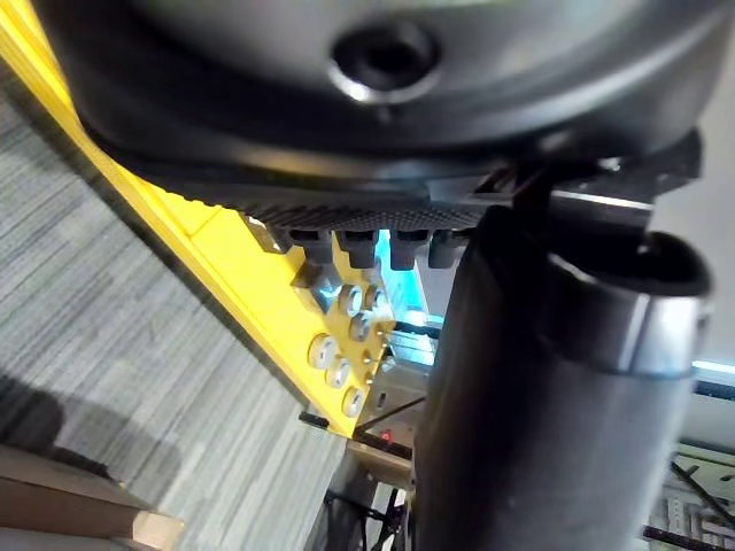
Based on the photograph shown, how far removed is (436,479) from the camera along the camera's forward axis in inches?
2.85

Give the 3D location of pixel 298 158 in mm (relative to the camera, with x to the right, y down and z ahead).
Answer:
(-13, -20, 52)

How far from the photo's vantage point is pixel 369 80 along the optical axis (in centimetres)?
4.7

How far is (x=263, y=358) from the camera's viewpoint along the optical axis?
111.7 centimetres

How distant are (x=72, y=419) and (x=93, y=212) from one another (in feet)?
1.326

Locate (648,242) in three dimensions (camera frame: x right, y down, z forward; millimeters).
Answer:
(40, -8, 51)

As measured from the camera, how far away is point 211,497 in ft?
3.268

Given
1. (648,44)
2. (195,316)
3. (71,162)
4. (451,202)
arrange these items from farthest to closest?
(195,316), (71,162), (451,202), (648,44)

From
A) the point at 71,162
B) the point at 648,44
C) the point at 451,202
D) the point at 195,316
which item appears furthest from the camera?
the point at 195,316

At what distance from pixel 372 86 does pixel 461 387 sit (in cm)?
5.1

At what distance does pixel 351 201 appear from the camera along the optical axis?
0.208 ft

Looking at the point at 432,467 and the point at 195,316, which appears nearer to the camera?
the point at 432,467

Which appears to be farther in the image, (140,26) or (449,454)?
(449,454)

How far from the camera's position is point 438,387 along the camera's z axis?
0.076 meters

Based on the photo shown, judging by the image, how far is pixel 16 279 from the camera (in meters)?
0.574

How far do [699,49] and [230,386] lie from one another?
1120mm

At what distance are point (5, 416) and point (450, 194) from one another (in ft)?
2.817

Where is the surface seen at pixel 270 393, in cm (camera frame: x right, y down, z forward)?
(-38.3, 33.7, 117.3)

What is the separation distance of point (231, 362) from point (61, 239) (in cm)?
50.0

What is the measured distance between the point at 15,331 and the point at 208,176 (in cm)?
79.8

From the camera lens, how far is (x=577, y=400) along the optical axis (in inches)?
1.95

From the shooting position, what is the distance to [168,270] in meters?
0.791

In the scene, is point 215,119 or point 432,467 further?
point 432,467
